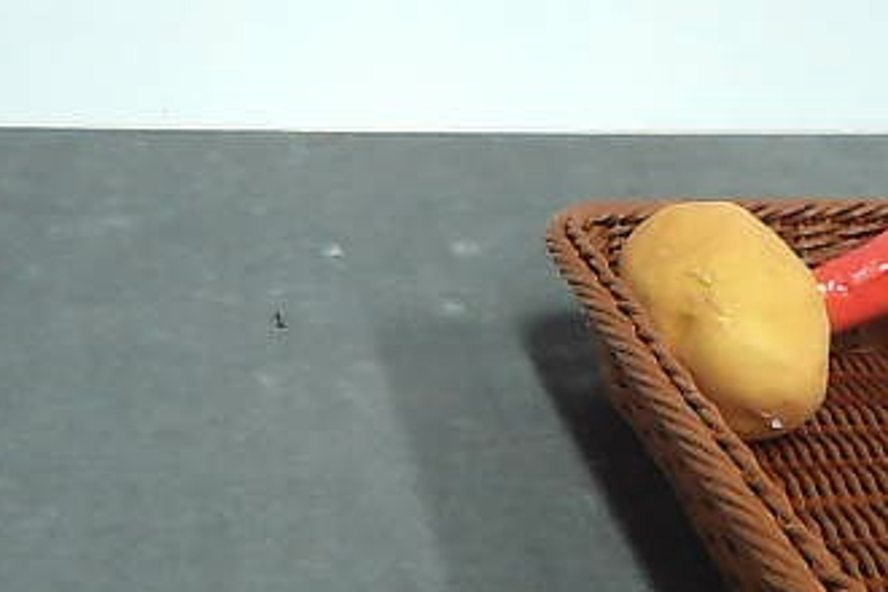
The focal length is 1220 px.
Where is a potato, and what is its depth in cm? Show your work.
Position in the image: (730, 297)
Edges: (661, 210), (816, 407)
Size in pixels = sqrt((816 - 661)^2 + (407 - 210)^2) = 251 px
True size: about 8.5 cm
Distance = focal length * true size / size in pixels = 1220 * 8.5 / 251 = 41.3 cm
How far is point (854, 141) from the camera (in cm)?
78.2
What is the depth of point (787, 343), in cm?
38.2
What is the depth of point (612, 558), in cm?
37.2
